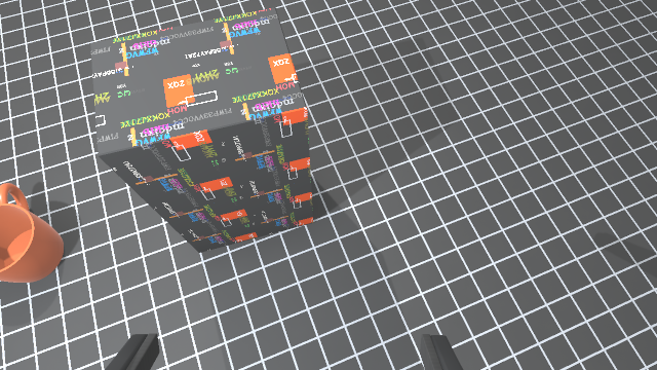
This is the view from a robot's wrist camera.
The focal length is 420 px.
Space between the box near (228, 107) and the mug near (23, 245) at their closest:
140 millimeters
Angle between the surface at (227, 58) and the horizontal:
0°
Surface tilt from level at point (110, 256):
0°
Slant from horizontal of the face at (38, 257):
87°
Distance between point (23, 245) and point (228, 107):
359 millimeters
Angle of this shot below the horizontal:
66°
